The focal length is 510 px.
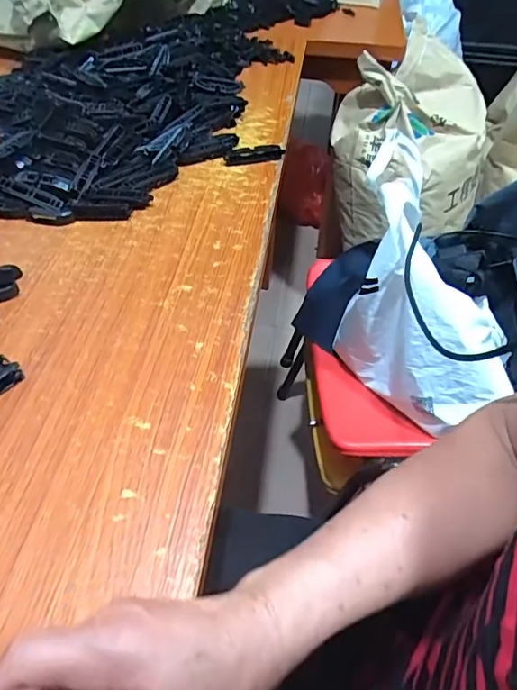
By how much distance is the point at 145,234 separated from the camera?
57.3cm

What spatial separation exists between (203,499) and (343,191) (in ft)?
2.61

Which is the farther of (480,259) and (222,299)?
(480,259)

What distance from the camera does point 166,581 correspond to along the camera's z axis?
1.167 ft

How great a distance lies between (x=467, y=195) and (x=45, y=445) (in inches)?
36.87

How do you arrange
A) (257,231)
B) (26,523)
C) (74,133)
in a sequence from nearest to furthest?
(26,523)
(257,231)
(74,133)

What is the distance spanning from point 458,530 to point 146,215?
454mm

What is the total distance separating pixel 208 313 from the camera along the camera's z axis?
0.50m

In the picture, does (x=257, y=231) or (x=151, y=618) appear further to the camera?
(x=257, y=231)

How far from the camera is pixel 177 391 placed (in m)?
0.45

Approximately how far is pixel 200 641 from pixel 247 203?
46.9 cm

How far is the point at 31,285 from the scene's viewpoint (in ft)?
1.71

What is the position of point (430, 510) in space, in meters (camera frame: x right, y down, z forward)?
(0.106, 0.100, 0.327)

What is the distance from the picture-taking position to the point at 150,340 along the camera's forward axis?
1.577ft

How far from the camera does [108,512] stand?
0.38 m

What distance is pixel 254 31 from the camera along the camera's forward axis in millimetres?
940

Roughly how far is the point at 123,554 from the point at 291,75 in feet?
2.65

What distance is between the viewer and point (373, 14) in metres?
1.09

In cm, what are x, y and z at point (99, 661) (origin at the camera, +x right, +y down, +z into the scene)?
(-7.0, 13.7, 24.1)

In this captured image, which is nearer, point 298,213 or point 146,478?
point 146,478

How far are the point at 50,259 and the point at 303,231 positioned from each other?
3.259ft

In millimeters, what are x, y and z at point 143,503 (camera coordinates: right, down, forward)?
(-83, 113, 387)

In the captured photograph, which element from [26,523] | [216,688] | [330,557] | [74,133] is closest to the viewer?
[216,688]
